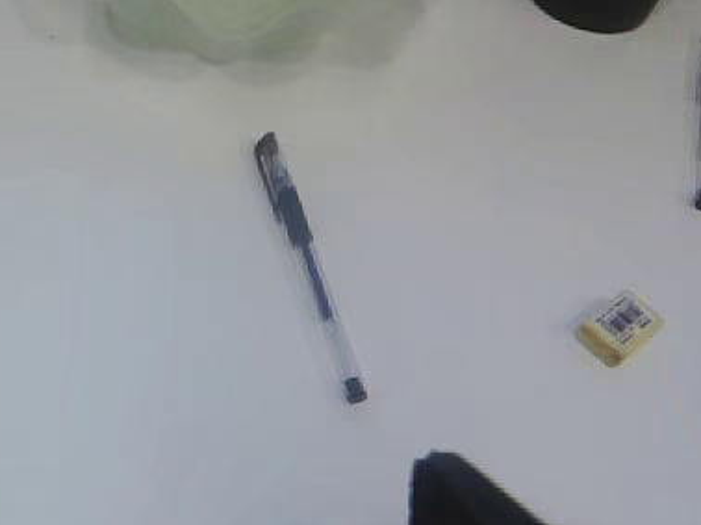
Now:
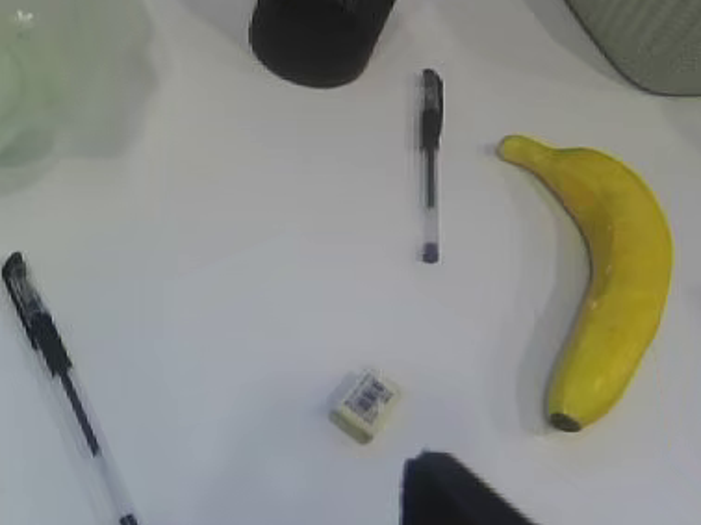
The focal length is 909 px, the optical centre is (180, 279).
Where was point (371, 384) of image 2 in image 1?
[628, 307]
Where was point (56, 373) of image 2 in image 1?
[297, 245]
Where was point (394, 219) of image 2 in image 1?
[665, 163]
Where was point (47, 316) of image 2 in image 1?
[293, 191]
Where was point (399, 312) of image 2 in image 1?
[663, 250]
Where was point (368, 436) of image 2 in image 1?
[618, 357]
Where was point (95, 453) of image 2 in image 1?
[327, 320]
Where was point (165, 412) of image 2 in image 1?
[401, 299]
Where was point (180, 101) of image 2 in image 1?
[445, 26]
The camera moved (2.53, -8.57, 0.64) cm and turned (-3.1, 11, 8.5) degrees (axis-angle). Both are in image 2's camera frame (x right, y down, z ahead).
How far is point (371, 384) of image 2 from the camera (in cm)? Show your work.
Same point in image 1: (628, 307)
Lens distortion: small
Corrected for the turn = (628, 307) rotated by (3.1, -11, -8.5) degrees = (424, 208)
Parallax in y = 208 - 384 = -176 px
Pixels from centre = 208 - 279 = -71 px
Depth = (focal length · move down - pixels from centre · move ahead) / parallax = (909 · (-8.57) - (-71) · 0.64) / (-176) = (-7790.13 - (-45.44)) / (-176) = -7744.69 / (-176) = 44.0 cm
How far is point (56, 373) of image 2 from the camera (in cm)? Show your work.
Same point in image 1: (297, 245)
Lens distortion: small
Corrected for the turn = (297, 245) rotated by (3.1, -11, -8.5) degrees = (113, 192)
Parallax in y = 192 - 373 = -181 px
Pixels from centre = 192 - 279 = -87 px
Depth = (focal length · move down - pixels from centre · move ahead) / parallax = (909 · (-8.57) - (-87) · 0.64) / (-181) = (-7790.13 - (-55.68)) / (-181) = -7734.45 / (-181) = 42.7 cm
